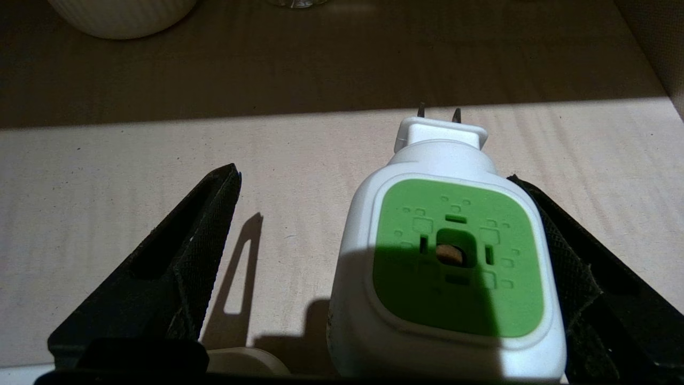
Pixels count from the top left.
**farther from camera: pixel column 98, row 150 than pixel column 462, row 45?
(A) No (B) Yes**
(A) No

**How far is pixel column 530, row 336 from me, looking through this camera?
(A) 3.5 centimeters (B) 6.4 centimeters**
(B) 6.4 centimeters

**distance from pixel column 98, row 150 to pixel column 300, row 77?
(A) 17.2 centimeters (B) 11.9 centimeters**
(B) 11.9 centimeters

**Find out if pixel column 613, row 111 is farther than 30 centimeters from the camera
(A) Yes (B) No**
(B) No

